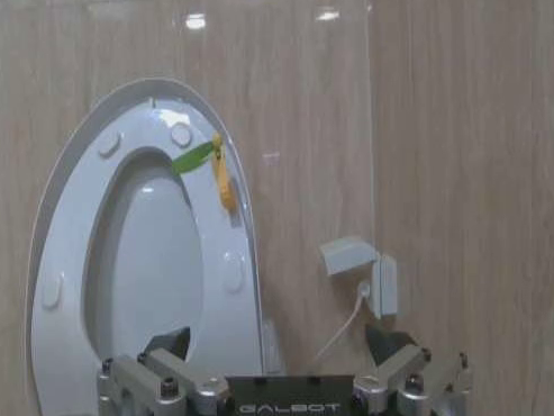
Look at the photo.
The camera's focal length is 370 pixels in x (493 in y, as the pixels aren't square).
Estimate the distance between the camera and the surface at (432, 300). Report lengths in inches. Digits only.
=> 24.7
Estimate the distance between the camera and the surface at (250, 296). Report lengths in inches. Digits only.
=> 22.0
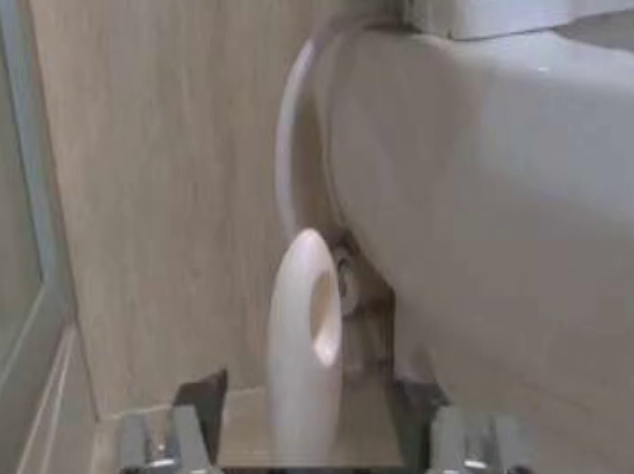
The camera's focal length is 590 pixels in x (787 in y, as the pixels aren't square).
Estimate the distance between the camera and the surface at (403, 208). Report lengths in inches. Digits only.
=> 19.2
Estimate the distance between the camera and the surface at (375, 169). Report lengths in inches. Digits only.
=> 20.6
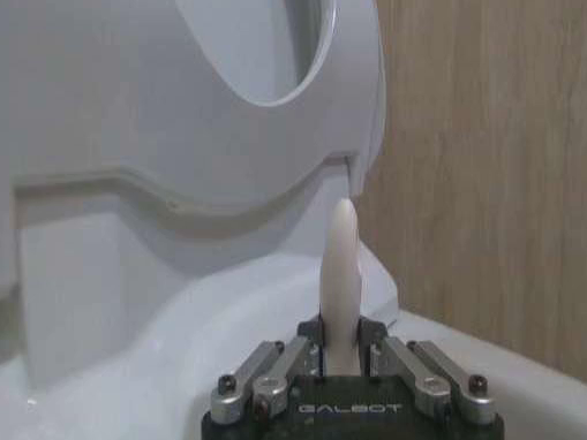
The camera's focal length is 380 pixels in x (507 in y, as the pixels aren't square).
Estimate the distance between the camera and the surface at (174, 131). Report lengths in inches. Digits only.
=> 9.3
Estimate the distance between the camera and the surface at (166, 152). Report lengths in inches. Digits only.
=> 9.2
